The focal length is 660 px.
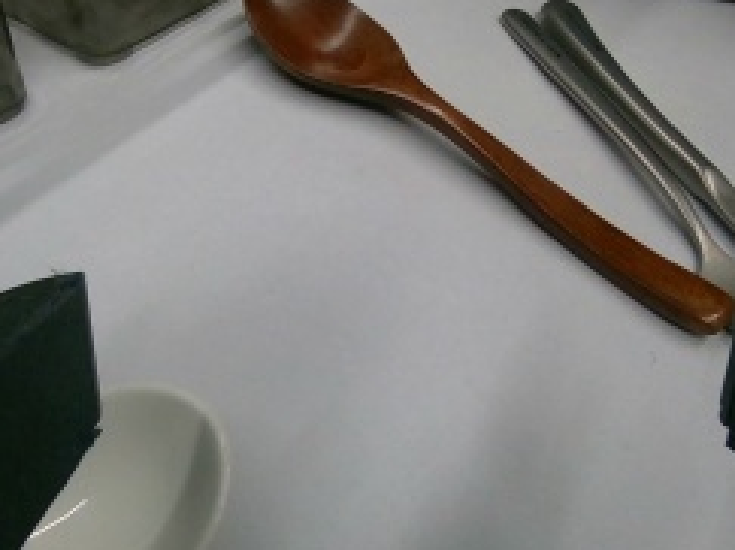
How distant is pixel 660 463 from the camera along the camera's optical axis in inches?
5.73

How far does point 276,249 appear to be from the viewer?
171 mm

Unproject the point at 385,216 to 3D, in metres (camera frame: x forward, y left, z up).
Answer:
(0.183, -0.005, 0.017)

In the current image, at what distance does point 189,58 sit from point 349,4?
58mm

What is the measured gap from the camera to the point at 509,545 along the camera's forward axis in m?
0.130

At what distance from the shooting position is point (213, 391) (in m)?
0.143

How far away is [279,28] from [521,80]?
87 mm

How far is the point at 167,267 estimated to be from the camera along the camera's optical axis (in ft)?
0.535

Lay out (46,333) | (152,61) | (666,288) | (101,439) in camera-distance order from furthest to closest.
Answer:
1. (152,61)
2. (666,288)
3. (101,439)
4. (46,333)

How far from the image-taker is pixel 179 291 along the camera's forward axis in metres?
0.159

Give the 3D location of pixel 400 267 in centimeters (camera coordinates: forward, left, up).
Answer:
(17.2, -0.9, 0.2)

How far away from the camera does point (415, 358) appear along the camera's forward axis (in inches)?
6.10

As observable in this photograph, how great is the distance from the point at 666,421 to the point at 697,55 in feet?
0.567

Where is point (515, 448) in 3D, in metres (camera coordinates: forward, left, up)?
(0.144, -0.032, -0.037)

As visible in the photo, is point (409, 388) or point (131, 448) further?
point (409, 388)

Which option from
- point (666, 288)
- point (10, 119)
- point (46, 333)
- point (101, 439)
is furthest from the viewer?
point (10, 119)

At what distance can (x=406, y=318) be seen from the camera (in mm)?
162

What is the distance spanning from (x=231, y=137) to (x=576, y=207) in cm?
10.2

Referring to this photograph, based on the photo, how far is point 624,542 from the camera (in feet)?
0.437

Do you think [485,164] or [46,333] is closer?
[46,333]

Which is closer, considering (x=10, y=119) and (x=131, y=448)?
(x=131, y=448)

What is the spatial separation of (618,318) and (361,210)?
0.074 meters

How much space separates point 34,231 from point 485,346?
0.117 m
